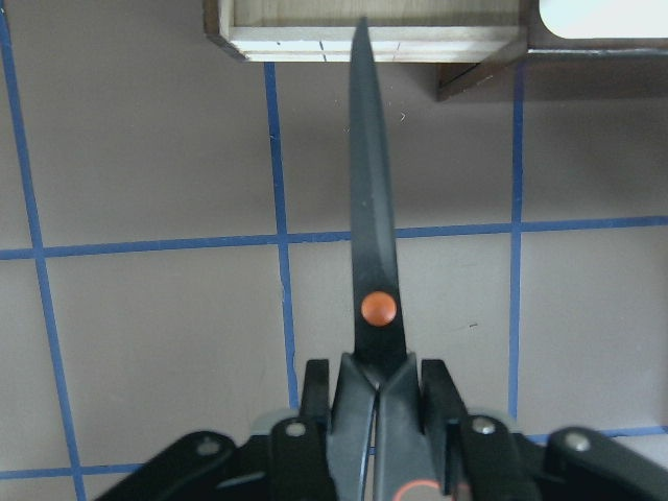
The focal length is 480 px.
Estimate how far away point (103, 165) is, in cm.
46.4
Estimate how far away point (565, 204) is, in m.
0.493
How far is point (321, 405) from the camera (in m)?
0.130
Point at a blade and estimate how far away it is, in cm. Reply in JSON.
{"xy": [379, 344], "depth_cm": 14.2}
